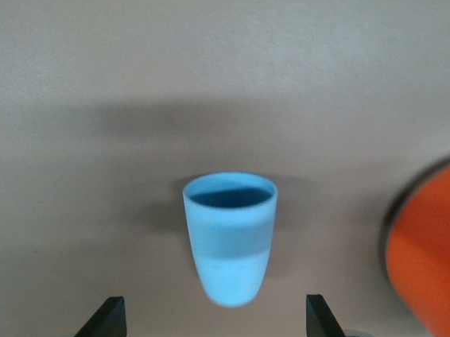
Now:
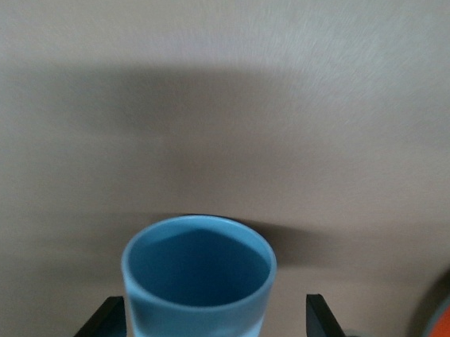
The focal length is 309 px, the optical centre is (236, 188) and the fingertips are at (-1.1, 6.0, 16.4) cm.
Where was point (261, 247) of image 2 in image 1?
[266, 187]
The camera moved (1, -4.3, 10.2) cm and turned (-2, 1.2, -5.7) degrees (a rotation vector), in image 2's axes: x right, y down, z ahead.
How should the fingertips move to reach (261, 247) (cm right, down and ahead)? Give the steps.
Match in image 1: (266, 187)
Lens distortion: small
With the camera's turn undone = (266, 187) rotated by (2, -1.2, 5.7) degrees = (260, 179)
Shift in y = 179 − 247 = -68 px
Pixels from centre = 179 − 188 = -9 px
Depth = (focal length × move down − pixels from centre × move ahead) ÷ shift = (309 × (-4.3) − (-9) × 10.2) ÷ (-68) = (-1328.7 − (-91.8)) ÷ (-68) = -1236.9 ÷ (-68) = 18.2 cm
Right of the camera = (x − centre x) × depth ÷ focal length = (261 − 236) × 18.2 ÷ 309 = 1.5 cm
Down from the camera = (y − centre y) × depth ÷ focal length = (247 − 188) × 18.2 ÷ 309 = 3.5 cm
Offset = (right, down, depth) − fingertips = (1.5, 3.5, 18.2) − (-1.1, 6.0, 16.4) = (2.6, -2.5, 1.8) cm
Would closing now pinch that exact spot? no
